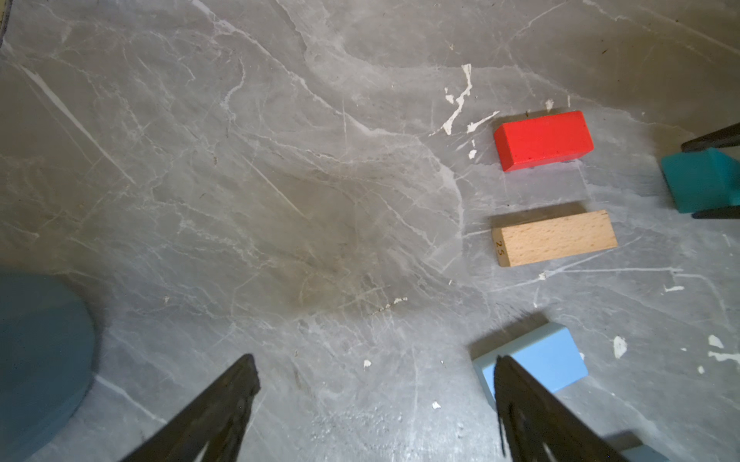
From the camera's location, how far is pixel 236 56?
0.202 metres

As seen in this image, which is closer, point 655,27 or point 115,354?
point 115,354

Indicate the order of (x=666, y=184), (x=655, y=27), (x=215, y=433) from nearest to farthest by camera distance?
(x=215, y=433) < (x=666, y=184) < (x=655, y=27)

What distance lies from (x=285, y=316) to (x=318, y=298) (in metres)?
0.024

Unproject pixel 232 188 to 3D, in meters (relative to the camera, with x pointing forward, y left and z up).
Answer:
(0.184, 0.098, 0.025)

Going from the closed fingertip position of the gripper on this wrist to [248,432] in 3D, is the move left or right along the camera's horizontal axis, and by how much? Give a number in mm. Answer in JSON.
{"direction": "left", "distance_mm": 75}

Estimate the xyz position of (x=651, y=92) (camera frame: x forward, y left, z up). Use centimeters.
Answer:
(20.3, -22.1, 9.8)

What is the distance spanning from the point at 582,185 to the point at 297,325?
0.222 m

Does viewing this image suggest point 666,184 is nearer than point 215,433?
No

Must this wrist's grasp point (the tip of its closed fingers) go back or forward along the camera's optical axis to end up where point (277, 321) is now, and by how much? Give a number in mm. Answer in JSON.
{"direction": "forward", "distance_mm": 73}

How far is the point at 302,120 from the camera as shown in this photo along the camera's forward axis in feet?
0.636

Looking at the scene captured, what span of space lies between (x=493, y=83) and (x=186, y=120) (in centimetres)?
23.6

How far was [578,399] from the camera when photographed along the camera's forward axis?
6.42 inches

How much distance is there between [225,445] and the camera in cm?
7.9

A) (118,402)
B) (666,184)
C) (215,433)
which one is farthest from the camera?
(666,184)

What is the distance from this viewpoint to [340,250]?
178mm

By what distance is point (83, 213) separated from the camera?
0.178m

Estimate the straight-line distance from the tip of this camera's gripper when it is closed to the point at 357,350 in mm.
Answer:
76

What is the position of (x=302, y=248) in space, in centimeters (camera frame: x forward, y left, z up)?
(17.7, 4.7, -1.5)

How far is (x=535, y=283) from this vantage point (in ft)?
0.577

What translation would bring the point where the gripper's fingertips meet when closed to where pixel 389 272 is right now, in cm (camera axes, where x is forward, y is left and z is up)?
(8.0, -1.3, 2.1)

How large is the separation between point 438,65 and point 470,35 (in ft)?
0.124

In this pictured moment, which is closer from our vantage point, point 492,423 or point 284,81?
point 492,423

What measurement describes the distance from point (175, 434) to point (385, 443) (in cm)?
13.6

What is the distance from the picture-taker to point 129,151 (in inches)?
7.34

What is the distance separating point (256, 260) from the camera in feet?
0.575

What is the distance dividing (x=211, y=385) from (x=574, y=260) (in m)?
0.215
